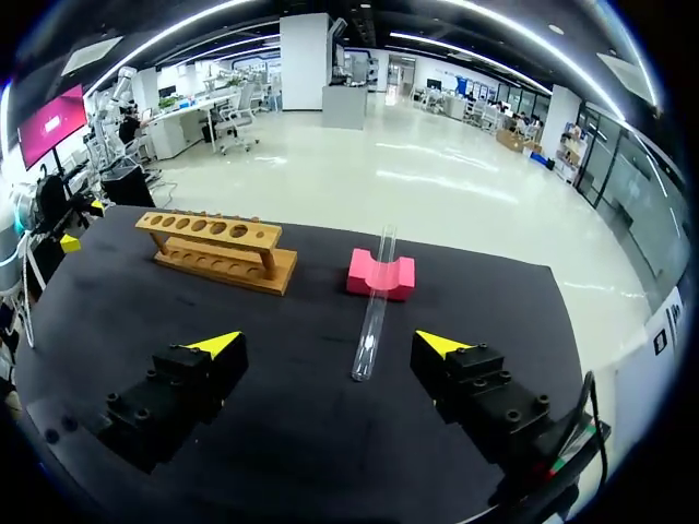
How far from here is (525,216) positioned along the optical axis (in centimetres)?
197.1

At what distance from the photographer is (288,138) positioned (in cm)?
295.5

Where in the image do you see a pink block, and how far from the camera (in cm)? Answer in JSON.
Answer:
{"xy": [381, 274], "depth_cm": 28.5}

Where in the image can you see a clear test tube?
(371, 317)

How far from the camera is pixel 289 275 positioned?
29.8 centimetres

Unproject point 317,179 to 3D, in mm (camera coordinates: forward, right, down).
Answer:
(2117, -175, -714)

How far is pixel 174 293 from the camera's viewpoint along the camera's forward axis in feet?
0.88

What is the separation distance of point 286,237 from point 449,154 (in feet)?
11.17

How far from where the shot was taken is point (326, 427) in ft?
0.57

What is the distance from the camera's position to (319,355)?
230mm

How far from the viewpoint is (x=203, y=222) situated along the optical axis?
0.820 feet

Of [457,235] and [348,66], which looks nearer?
[457,235]

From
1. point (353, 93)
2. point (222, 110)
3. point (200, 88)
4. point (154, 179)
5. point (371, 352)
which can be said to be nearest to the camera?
point (371, 352)

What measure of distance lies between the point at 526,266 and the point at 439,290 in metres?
0.23

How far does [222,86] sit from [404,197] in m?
4.08

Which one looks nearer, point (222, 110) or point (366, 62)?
point (222, 110)

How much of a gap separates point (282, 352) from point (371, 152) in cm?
284.7

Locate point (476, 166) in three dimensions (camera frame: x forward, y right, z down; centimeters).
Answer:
(273.5, 205.4, -128.6)

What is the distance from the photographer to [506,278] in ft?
1.02
